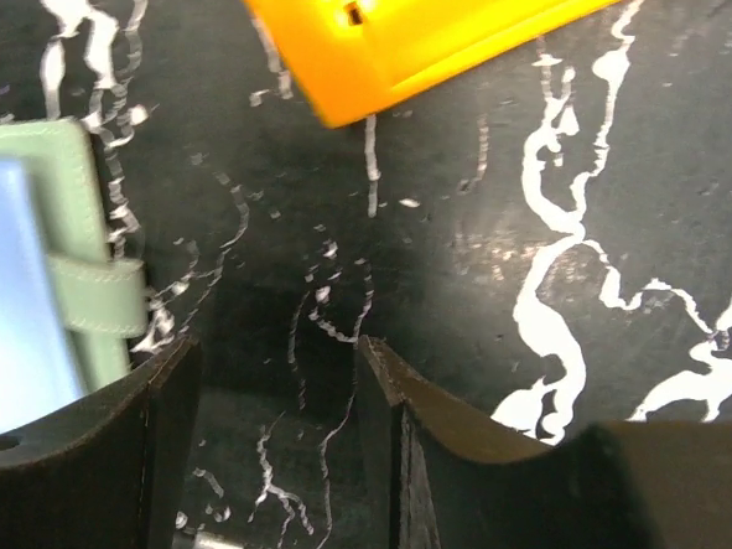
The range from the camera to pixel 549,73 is 13.8 centimetres.
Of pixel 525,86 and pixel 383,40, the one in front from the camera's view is pixel 383,40.
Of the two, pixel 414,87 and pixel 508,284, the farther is pixel 508,284.
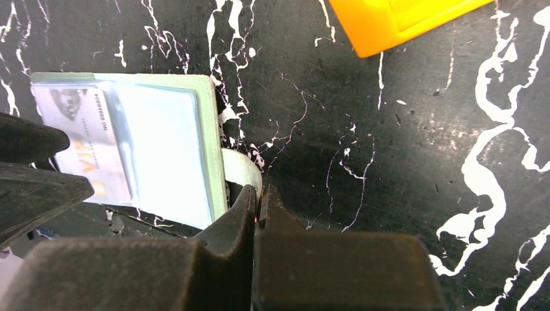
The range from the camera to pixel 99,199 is 21.3 centimetres.
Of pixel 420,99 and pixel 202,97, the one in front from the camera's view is pixel 420,99.
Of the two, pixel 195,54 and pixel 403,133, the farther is pixel 195,54.
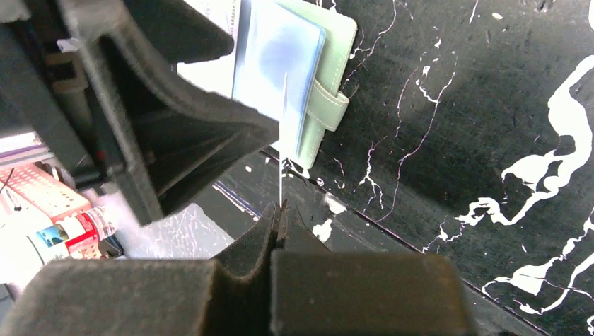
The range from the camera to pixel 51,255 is 52.0 centimetres.
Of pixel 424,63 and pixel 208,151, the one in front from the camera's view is pixel 208,151.
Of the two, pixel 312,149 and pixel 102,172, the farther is pixel 312,149.
